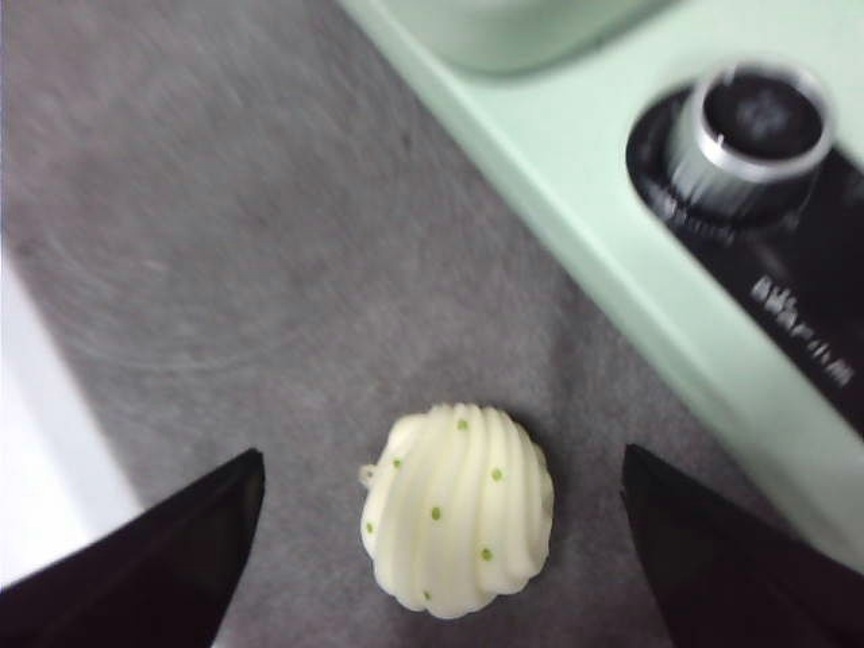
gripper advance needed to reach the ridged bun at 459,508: 2.8 centimeters.
